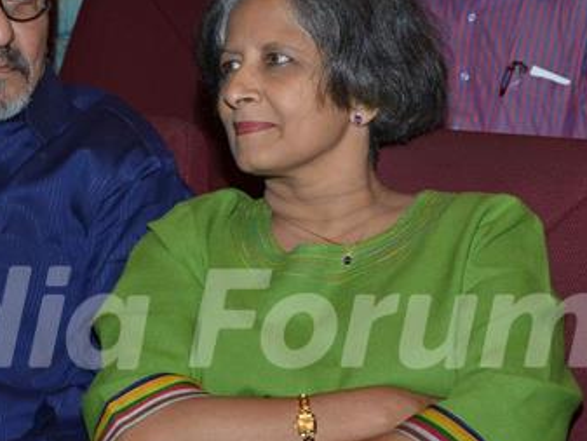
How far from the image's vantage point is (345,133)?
7.58ft

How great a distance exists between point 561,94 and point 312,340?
1.05 metres

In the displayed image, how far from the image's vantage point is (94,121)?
2434 millimetres

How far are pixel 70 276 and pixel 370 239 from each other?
1.36ft

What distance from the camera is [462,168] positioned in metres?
2.37

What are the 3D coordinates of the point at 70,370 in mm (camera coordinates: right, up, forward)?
(-300, -201, 2332)

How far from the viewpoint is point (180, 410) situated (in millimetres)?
2092

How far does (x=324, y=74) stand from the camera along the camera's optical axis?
2.28m

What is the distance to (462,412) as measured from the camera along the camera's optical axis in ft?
6.57

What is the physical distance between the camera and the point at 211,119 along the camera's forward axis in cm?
300

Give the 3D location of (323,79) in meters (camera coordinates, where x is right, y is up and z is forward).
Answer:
(0.04, 0.19, 2.28)

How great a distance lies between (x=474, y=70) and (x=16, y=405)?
117 cm

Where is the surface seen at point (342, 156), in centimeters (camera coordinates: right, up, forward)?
(6, 9, 230)

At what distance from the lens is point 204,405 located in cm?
209

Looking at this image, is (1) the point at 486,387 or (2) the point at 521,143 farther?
(2) the point at 521,143

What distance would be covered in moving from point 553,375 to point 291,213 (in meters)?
0.45

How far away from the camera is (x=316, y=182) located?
2.29 m

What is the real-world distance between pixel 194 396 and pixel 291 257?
0.24m

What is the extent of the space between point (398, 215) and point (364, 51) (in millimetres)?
222
